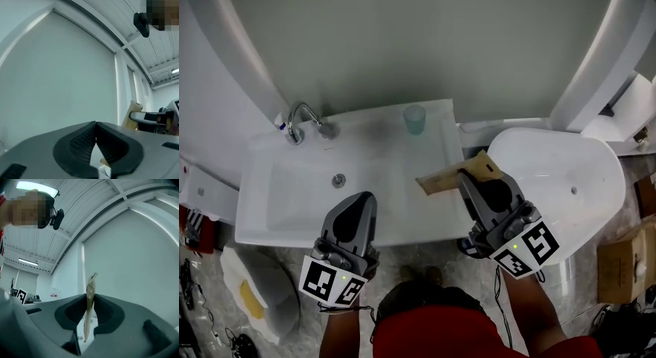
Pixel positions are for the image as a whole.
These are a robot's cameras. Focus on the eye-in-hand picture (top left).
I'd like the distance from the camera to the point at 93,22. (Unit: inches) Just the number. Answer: 40.5
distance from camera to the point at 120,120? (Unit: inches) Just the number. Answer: 41.6
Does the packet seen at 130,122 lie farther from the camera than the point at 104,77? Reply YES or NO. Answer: NO.
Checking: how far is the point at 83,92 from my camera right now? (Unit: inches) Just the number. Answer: 32.4
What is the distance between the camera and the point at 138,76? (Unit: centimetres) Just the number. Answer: 195.6
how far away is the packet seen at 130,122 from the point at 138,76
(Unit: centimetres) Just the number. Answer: 228.6
